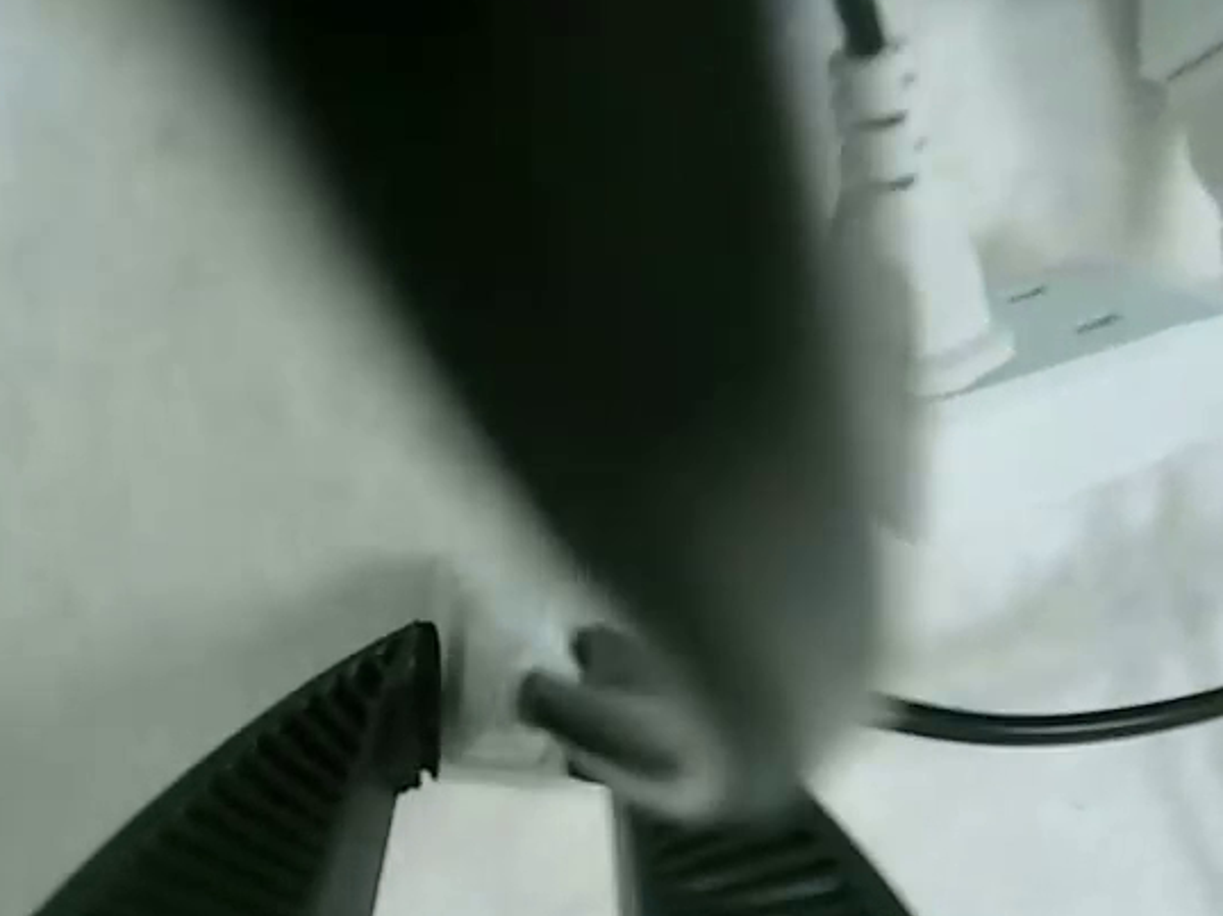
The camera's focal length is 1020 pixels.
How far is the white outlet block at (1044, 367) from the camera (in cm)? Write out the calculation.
Actual size ≈ 3.0 cm
Opposite edges: (1017, 284), (1085, 489)
Apparent size = sqrt((1085 - 1017)^2 + (489 - 284)^2) = 216 px
Depth = focal length * actual size / apparent size = 1020 * 3.0 / 216 = 14.2 cm
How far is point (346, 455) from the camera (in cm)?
13.8
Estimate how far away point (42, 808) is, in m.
0.13
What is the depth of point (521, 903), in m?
0.14
